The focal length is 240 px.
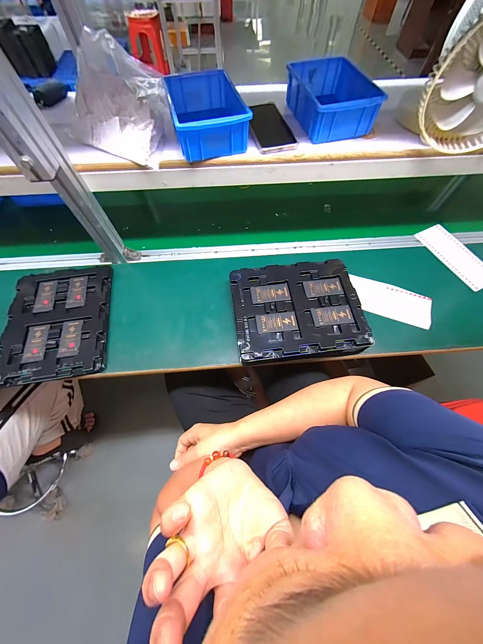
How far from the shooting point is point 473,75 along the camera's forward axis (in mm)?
376

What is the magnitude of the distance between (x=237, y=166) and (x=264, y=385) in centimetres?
52.6

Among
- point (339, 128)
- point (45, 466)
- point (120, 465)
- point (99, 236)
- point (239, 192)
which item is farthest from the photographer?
point (120, 465)

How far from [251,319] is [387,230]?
56.0 cm

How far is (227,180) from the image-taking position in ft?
1.626

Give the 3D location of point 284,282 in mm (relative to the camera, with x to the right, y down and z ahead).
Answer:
(98, -90, 546)

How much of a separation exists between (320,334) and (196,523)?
1.273 feet

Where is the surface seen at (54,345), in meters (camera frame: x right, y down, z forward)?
(-0.408, 0.052, 0.518)

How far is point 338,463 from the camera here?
25.0 centimetres

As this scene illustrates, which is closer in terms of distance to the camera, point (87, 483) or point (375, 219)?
point (375, 219)

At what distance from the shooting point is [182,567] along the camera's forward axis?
0.532 ft

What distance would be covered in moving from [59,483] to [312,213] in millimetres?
1401

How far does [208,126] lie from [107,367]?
502 mm

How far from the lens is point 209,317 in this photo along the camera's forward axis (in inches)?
22.12

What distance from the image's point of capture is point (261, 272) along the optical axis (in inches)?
21.80

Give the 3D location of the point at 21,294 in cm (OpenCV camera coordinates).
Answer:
(-52.6, -6.5, 56.8)

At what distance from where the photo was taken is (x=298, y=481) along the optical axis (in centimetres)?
26.2

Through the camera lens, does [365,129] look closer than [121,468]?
Yes

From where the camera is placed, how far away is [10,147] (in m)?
0.345

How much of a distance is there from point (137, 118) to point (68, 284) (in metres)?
0.396

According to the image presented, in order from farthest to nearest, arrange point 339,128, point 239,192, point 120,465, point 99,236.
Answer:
1. point 120,465
2. point 239,192
3. point 99,236
4. point 339,128

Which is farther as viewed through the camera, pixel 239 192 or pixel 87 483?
pixel 87 483

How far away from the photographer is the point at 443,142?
1.559 ft
